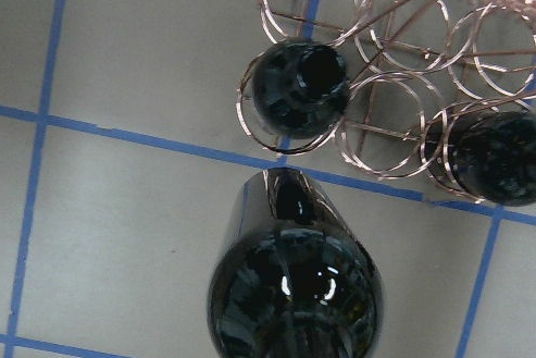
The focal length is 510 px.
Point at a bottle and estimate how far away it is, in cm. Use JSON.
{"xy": [298, 78], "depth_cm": 26.7}
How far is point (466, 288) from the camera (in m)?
0.55
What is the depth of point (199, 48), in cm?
50.4
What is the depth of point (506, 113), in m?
0.38
